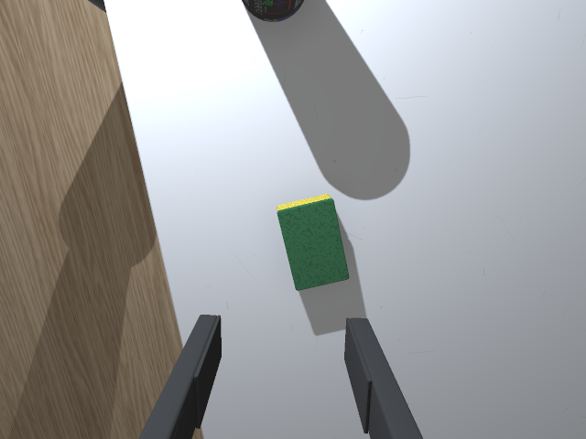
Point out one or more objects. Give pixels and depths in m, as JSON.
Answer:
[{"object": "sponge", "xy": [313, 241], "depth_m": 0.431}]

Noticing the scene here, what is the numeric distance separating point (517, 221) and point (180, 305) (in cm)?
44.5

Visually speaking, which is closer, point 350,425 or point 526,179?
point 526,179

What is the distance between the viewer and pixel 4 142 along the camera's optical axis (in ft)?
3.509

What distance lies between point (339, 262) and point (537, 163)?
269 millimetres

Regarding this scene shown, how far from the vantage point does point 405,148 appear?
0.446m

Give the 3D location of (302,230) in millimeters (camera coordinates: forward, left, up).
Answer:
(427, -11, -12)

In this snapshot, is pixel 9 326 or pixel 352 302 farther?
pixel 9 326

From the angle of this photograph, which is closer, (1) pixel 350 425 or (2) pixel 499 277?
(2) pixel 499 277

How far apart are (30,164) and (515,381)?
131.2cm

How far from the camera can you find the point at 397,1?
0.405m

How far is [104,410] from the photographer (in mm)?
1325

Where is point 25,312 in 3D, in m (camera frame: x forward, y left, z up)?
(1.209, 0.911, -0.316)

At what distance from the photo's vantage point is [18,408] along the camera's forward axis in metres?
1.300

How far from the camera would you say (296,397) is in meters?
0.524

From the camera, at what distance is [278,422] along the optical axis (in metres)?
0.534

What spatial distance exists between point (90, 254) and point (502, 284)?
45.56 inches

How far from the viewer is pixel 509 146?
0.454 metres
